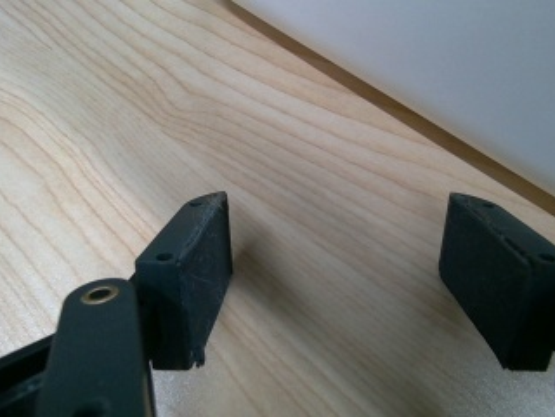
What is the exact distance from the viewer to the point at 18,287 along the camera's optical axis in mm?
109

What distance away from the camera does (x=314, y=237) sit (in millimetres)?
110

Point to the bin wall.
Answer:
(502, 89)

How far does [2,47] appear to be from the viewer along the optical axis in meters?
0.160

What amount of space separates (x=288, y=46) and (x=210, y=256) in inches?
4.12

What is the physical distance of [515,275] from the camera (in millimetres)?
60

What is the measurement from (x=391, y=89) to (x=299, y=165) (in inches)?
1.52

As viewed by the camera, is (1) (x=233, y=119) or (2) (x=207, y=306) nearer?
(2) (x=207, y=306)

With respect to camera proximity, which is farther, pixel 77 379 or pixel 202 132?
pixel 202 132

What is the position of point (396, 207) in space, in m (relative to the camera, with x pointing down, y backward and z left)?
(0.000, -0.113, -0.036)

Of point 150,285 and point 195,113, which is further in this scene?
point 195,113

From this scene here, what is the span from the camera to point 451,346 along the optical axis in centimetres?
9.3

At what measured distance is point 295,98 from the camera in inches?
5.40

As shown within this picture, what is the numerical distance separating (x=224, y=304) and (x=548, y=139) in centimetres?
9.5

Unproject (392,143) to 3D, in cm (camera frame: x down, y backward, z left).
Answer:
(-2.2, -12.5, -3.9)

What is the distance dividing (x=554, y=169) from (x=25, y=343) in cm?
14.6

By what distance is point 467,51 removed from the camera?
93mm

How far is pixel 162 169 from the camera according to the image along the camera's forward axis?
12.6 cm
